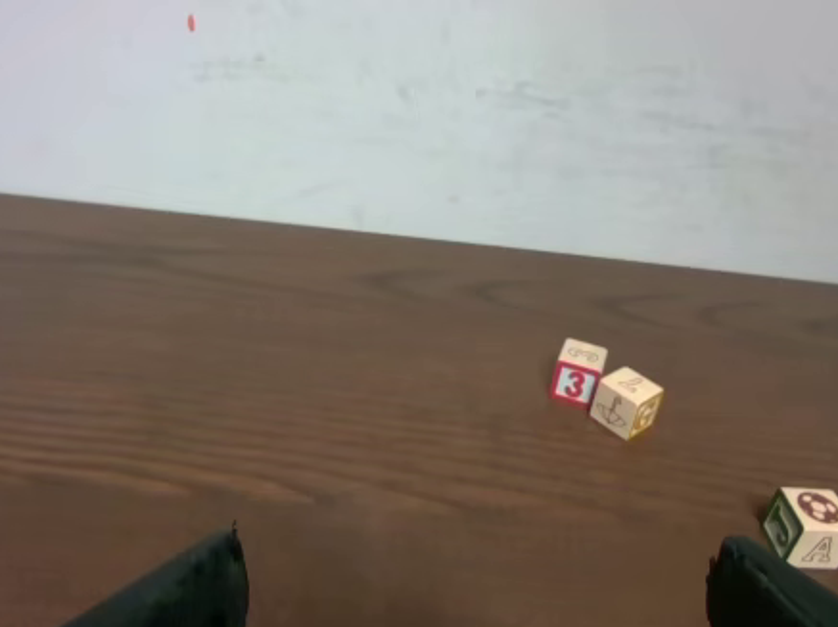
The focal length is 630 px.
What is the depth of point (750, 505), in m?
0.35
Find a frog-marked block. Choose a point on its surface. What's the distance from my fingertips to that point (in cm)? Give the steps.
Where the fingertips would meet: pixel (474, 566), depth: about 9.5 cm
Frog-marked block: pixel (810, 526), depth: about 30.5 cm
Forward = object depth - fingertip depth = 30.5 - 9.5 = 21.0 cm
Right of the fingertips: about 16.3 cm
Down from the fingertips: about 5.5 cm
Straight-line distance = sqrt(forward^2 + right^2 + down^2) = sqrt(21.0^2 + 16.3^2 + 5.5^2) = 27.1 cm
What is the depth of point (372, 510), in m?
0.31
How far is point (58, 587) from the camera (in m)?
0.26
